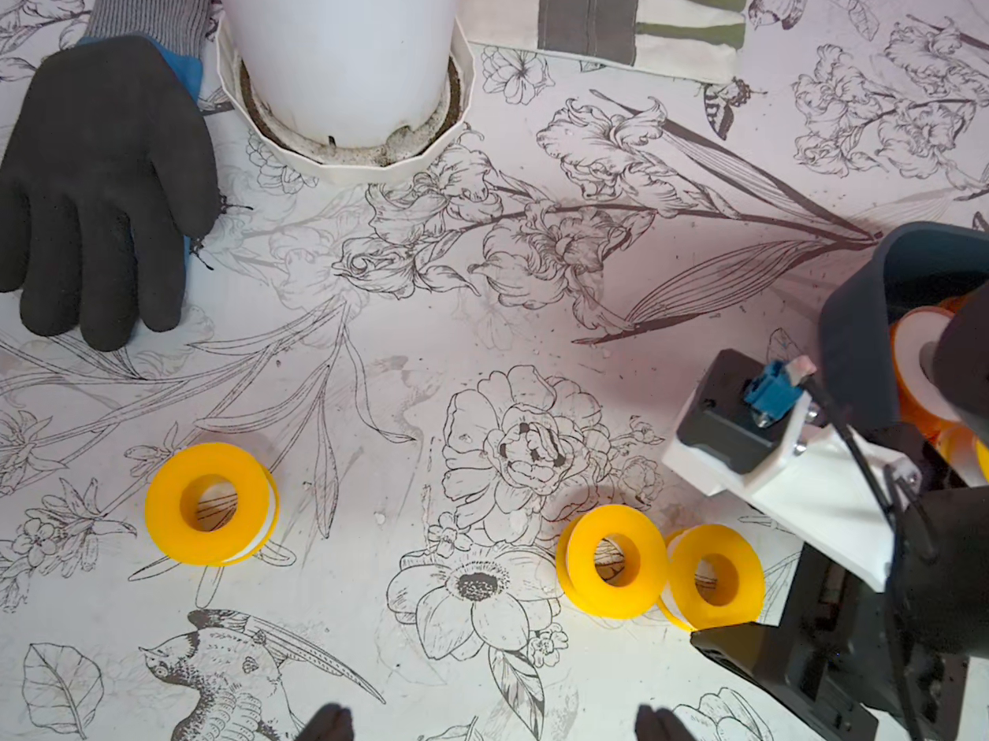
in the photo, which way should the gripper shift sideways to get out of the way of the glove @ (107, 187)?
right
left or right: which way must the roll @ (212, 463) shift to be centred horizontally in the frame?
right
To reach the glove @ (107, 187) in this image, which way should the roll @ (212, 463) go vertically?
up
